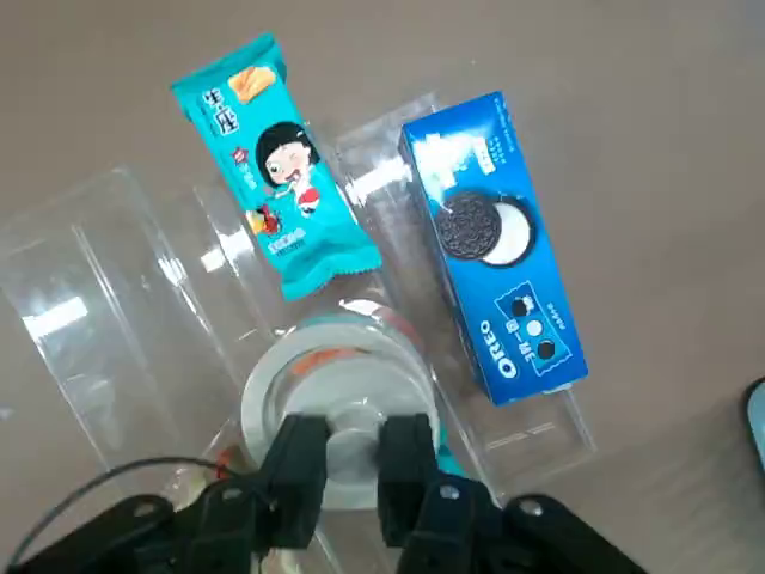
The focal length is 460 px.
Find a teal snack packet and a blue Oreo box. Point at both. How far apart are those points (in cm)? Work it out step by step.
Teal snack packet: at (237, 102), depth ≈ 21.8 cm
Blue Oreo box: at (463, 152), depth ≈ 26.0 cm
Gap in the image plane ≈ 11.5 cm
Depth gap = 26.0 − 21.8 = 4.2 cm
Total distance = √(gap in the image plane² + depth gap²) = √(11.5² + 4.2²) = 12.2 cm
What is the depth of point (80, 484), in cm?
36.5
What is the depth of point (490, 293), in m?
0.27
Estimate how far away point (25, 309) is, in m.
0.35
